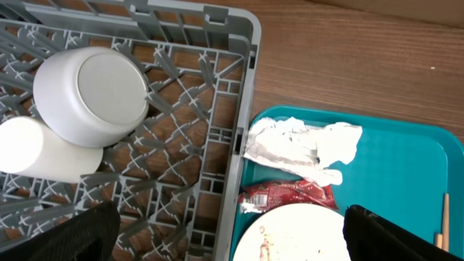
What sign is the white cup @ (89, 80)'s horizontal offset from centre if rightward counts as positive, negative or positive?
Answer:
negative
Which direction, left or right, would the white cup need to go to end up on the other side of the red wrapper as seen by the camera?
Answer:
right
